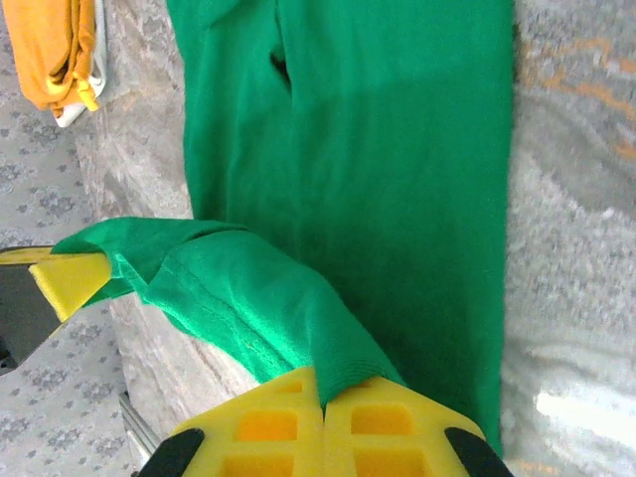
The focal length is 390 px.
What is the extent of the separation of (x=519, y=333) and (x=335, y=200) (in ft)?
0.320

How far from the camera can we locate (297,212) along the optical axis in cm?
20.7

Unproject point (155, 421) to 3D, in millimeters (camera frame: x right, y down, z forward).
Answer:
(-243, 271, 570)

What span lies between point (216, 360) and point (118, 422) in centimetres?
53.2

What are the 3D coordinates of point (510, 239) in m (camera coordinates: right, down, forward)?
(0.069, 0.000, 0.140)

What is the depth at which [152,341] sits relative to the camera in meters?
0.492

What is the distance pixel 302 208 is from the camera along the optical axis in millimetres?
204

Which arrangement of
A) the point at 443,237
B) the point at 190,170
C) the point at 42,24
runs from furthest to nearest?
1. the point at 42,24
2. the point at 190,170
3. the point at 443,237

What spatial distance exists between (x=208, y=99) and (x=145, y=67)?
0.152 m

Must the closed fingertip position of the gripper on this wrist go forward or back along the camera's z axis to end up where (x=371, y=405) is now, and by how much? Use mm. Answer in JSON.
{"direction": "back", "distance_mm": 22}

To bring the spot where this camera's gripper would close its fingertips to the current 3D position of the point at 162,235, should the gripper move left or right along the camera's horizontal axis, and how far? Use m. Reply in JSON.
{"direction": "left", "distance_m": 0.083}

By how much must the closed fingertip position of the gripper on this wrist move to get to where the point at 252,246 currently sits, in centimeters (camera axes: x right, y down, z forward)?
(-2.8, -3.2, 6.3)

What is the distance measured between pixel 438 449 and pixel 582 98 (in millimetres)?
113

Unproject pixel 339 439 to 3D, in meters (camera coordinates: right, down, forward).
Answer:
(0.003, 0.031, 0.060)

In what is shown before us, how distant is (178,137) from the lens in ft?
1.048

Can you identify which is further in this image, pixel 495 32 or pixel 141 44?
pixel 141 44

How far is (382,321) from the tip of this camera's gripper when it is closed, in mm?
98

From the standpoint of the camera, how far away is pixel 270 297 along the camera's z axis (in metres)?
0.126

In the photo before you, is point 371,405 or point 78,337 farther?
point 78,337

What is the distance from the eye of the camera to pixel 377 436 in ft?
0.202

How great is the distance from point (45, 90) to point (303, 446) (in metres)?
0.562

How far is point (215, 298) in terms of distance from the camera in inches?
6.14

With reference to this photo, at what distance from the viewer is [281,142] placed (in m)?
0.210

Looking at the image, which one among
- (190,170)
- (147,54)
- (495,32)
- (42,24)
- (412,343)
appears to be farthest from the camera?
(42,24)

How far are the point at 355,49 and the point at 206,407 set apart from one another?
373mm

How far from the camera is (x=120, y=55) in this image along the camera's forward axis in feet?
1.243
